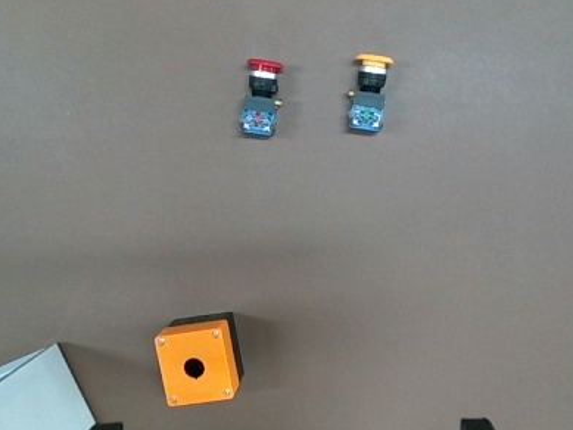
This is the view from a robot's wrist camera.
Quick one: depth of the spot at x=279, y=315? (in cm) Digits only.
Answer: 64.5
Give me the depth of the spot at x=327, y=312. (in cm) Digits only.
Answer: 63.8
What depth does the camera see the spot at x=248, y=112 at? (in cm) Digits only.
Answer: 59.4
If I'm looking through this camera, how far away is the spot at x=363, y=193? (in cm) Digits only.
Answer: 61.8
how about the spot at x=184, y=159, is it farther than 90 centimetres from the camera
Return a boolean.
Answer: False
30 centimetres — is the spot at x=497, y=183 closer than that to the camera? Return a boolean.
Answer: False
